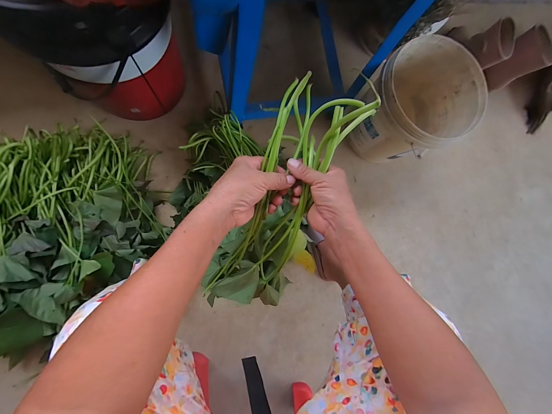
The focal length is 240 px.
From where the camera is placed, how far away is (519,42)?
0.746 meters

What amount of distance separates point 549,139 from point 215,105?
1191mm

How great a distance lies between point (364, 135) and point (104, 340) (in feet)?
2.326

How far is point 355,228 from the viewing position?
0.274m

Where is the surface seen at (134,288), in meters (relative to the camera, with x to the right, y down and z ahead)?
(-0.127, 0.074, 0.214)

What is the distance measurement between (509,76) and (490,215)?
0.470 meters

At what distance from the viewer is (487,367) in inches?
31.58

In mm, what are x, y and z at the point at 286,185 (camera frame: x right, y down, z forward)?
(13, -28, 304)

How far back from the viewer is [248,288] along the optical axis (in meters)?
0.380

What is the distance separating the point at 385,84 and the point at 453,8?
1.361 ft

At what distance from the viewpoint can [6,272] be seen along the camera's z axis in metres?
0.463

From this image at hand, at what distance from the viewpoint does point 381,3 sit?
656 millimetres

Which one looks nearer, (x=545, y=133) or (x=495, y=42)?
(x=495, y=42)

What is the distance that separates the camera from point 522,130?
0.894m

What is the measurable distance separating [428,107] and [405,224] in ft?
1.218

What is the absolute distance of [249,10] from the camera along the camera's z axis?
35.3 centimetres

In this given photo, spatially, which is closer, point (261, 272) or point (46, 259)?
point (261, 272)

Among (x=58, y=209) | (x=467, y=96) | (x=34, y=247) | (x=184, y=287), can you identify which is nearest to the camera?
(x=184, y=287)

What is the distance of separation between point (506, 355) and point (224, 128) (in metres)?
1.162

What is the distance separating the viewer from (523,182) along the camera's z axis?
3.007 ft

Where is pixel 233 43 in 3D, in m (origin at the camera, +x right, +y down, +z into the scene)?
(-0.075, -0.287, 0.417)

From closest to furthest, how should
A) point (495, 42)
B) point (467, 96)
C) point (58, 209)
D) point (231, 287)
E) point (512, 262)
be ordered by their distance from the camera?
point (231, 287), point (58, 209), point (467, 96), point (495, 42), point (512, 262)

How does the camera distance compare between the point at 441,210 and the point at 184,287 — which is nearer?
the point at 184,287
